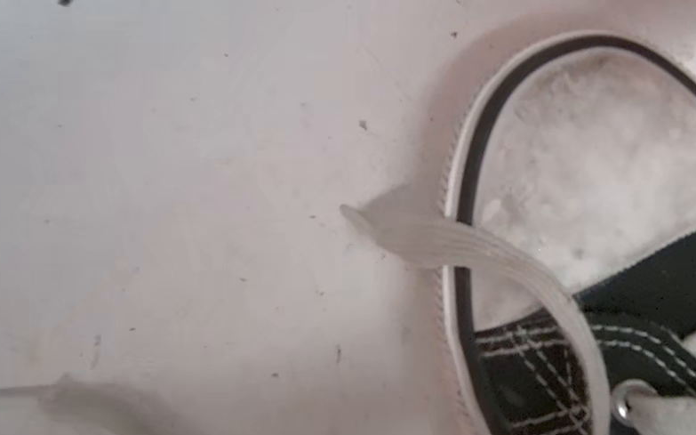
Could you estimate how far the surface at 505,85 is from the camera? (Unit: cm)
12.5 cm.
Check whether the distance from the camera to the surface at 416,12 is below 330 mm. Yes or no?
Yes.
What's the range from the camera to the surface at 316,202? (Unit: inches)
6.6 in.
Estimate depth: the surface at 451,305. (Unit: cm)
12.8 cm.
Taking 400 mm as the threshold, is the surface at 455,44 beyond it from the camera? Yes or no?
No.
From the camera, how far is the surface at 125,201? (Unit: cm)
18.2 cm.
